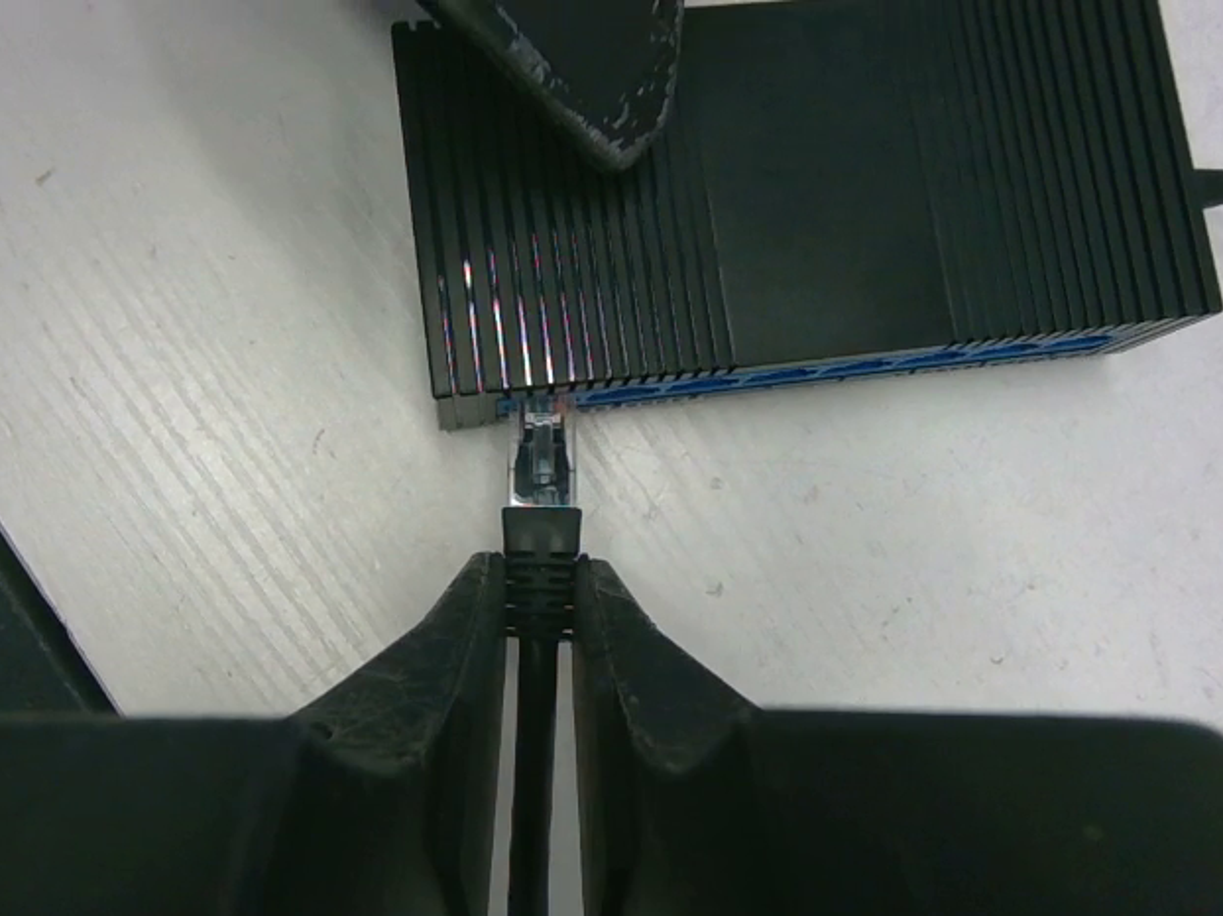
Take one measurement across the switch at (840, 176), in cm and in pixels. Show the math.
True span ~ 13.9 cm
Endpoints: (413, 228), (1184, 136)
Span in the image = sqrt((1184 - 413)**2 + (228 - 136)**2) = 776 px
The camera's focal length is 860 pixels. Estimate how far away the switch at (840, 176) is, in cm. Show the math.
Depth = focal length * true span / span in the image = 860 * 13.9 / 776 = 15.4 cm
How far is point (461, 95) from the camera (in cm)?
14.3
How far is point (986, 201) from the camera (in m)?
0.149
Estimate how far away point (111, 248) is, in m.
0.163
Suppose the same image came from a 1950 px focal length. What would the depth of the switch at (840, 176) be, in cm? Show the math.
Depth = focal length * true span / span in the image = 1950 * 13.9 / 776 = 34.9 cm
